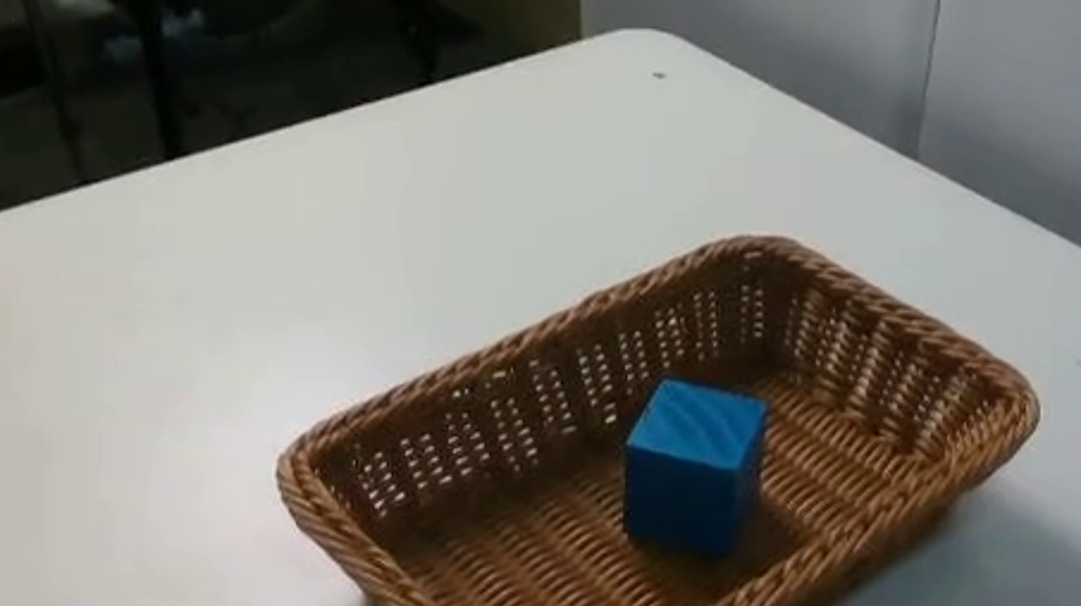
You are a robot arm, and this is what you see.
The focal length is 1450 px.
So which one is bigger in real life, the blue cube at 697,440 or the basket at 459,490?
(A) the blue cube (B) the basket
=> (B)
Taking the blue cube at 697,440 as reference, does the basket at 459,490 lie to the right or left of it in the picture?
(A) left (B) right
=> (A)
